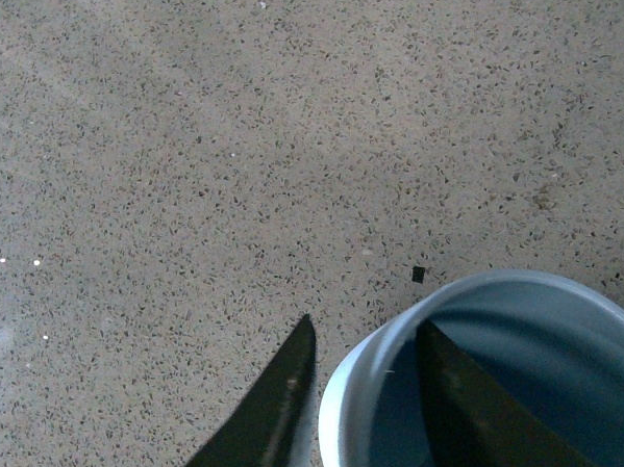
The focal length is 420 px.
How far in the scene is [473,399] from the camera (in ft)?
0.226

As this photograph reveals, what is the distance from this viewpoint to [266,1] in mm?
239

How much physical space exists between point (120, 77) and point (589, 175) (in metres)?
0.260

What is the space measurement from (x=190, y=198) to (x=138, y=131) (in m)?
0.056

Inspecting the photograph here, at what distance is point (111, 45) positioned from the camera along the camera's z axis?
26.2 centimetres

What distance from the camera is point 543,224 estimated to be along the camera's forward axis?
0.180 metres

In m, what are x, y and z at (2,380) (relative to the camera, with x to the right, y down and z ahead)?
(-0.176, 0.084, 0.236)

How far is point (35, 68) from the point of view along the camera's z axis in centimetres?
27.5

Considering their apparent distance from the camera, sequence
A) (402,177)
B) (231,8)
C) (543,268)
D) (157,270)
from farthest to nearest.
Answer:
(231,8) → (157,270) → (402,177) → (543,268)

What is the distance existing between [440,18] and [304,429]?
0.679 ft

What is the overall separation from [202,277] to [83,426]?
10.3 centimetres

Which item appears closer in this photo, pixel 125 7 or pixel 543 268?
pixel 543 268

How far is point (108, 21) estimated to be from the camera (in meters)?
0.267

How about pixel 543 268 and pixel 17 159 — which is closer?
pixel 543 268

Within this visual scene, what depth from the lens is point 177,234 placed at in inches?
8.84

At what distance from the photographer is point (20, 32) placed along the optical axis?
0.936 ft

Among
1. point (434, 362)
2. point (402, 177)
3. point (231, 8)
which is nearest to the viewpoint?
point (434, 362)

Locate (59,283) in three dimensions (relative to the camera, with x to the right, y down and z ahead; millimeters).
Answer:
(-144, 29, 238)

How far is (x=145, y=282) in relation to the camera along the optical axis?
224 mm

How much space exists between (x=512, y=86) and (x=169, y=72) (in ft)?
0.615

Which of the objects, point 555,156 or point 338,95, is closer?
point 555,156

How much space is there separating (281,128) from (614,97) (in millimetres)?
156

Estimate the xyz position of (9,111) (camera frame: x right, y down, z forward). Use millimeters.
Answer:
(-197, -79, 274)
